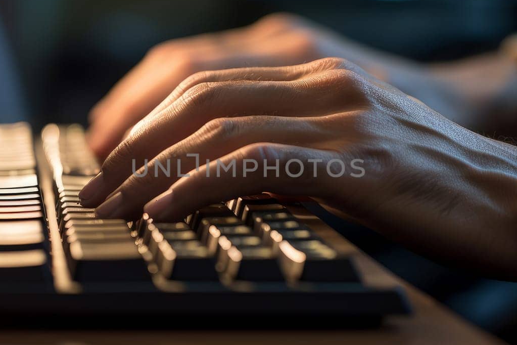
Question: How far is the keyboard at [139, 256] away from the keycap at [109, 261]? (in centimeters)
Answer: 1 cm

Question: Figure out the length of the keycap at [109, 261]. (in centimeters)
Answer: 3 cm

